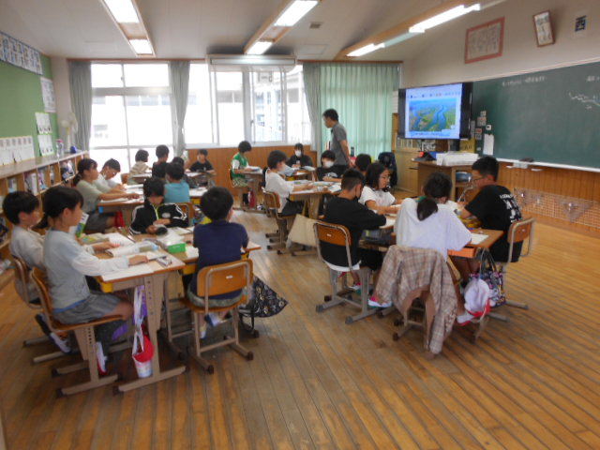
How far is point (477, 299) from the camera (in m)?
2.875
